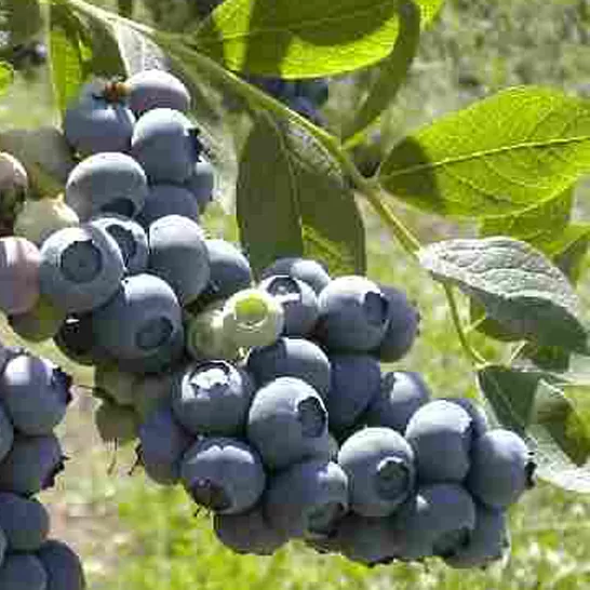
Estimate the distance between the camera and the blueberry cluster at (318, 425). 42.9 centimetres
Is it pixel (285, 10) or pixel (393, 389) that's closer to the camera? pixel (393, 389)
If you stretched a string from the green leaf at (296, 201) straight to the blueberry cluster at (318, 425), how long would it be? 8.9 centimetres
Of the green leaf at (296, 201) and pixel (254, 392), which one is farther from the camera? the green leaf at (296, 201)
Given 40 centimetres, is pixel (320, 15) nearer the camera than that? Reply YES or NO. NO
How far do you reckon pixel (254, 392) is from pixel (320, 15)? 11.3 centimetres
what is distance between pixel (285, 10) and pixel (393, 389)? 10.8 centimetres
